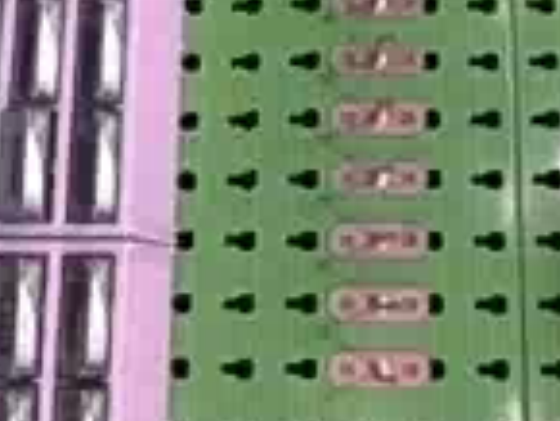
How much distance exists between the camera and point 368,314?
0.664 metres

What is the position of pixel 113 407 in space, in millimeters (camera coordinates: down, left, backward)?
(118, 99, -527)

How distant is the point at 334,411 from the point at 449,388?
0.299 ft

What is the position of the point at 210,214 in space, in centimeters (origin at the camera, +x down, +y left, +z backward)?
(0.2, 5.5, -68.2)

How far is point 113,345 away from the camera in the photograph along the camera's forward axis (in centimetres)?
52.4

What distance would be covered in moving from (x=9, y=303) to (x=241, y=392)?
20.9 cm

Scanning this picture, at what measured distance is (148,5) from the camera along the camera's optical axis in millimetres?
588

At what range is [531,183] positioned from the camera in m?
0.664

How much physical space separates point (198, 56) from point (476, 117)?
23.9 cm

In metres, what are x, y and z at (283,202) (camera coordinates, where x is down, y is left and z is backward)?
(-0.007, -0.004, -0.678)

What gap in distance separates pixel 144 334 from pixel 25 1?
242 mm

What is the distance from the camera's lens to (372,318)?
0.664 metres

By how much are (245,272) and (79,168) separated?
18.3 cm

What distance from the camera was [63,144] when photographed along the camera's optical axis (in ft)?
1.766

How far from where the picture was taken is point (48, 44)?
54.1cm

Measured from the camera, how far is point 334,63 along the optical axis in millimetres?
684

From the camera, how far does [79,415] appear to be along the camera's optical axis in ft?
1.714
